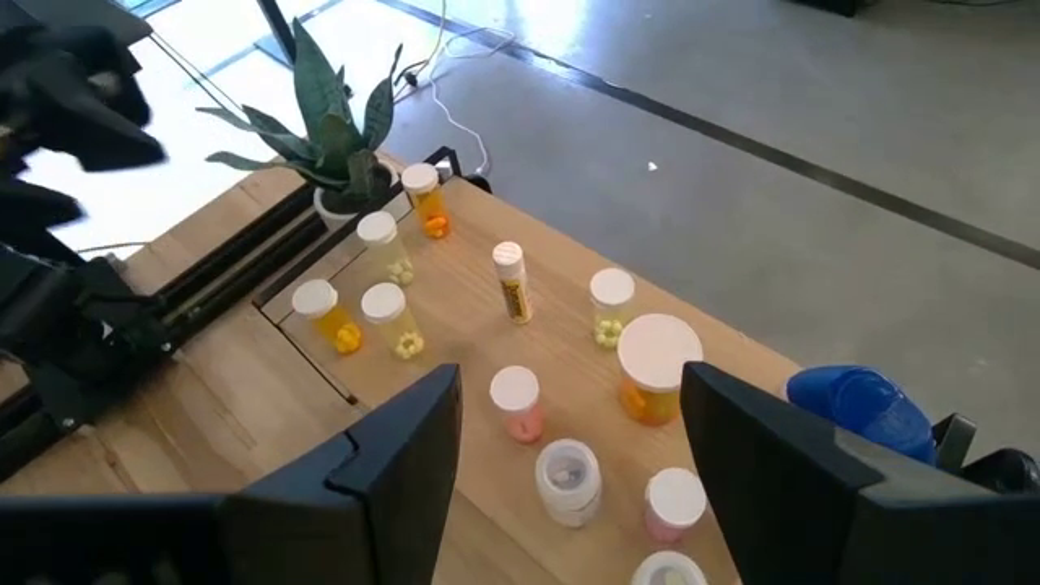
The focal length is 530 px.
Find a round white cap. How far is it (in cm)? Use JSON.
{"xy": [384, 303], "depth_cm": 33.0}
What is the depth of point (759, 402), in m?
0.085
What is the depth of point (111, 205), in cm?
201.1
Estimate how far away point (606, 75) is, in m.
2.212
